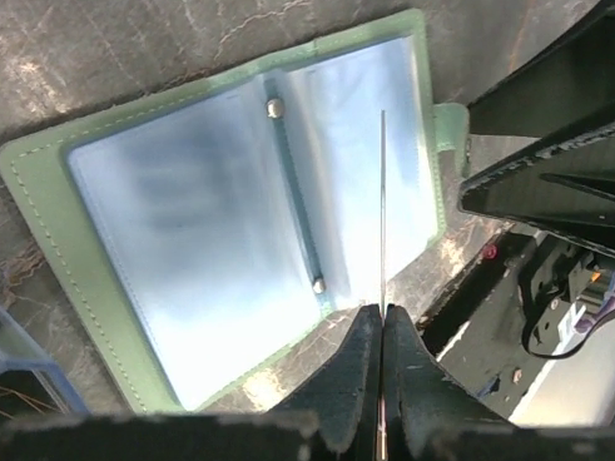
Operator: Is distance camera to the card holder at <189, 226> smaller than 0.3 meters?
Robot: yep
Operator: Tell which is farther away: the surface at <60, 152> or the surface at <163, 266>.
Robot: It would be the surface at <163, 266>.
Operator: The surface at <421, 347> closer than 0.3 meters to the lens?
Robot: yep
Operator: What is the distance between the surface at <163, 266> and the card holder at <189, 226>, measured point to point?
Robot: My estimate is 0.014 meters.
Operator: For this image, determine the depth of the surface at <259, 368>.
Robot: 0.205 meters.
